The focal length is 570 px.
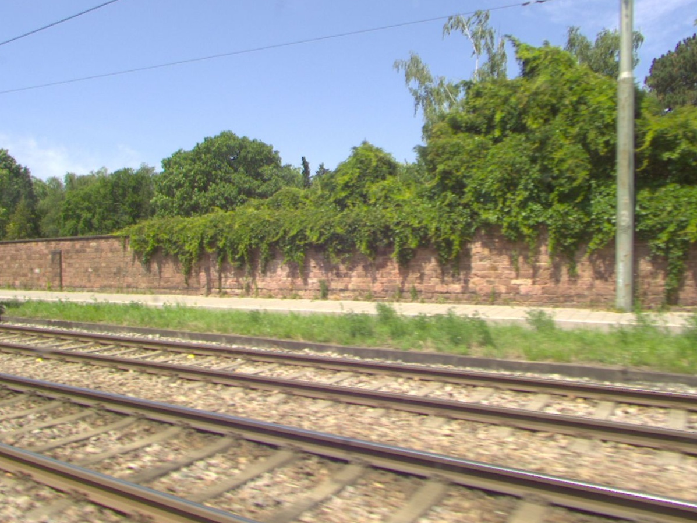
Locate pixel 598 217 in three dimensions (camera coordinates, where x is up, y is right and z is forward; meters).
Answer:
(0.94, 5.58, 12.94)

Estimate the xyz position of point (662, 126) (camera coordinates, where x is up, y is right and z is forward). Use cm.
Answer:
(276, 668, 1240)

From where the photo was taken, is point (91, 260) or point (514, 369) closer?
point (514, 369)

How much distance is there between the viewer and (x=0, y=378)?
7.11 m

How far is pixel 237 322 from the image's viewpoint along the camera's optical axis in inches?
436

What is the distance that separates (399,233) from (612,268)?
5.09 metres

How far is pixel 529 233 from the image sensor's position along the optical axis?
1368cm

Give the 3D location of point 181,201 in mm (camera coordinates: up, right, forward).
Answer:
(7070, -20428, 69122)

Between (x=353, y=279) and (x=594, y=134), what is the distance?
7005 millimetres

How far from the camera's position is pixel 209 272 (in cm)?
1853

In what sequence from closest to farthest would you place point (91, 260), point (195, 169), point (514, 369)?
point (514, 369) → point (91, 260) → point (195, 169)

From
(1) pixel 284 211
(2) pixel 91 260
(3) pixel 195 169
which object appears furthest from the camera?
(3) pixel 195 169

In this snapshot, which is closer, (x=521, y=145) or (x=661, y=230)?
(x=661, y=230)

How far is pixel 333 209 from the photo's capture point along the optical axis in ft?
54.9

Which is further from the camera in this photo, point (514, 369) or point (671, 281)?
point (671, 281)

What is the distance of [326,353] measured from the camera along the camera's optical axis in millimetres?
9010

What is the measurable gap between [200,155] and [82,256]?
51.7 metres

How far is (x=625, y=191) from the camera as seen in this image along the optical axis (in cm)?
1236

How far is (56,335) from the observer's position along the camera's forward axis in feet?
37.8

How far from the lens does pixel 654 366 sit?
276 inches

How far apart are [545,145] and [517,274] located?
2.99m

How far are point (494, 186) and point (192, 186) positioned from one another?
62.2 meters

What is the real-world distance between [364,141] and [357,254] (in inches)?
139
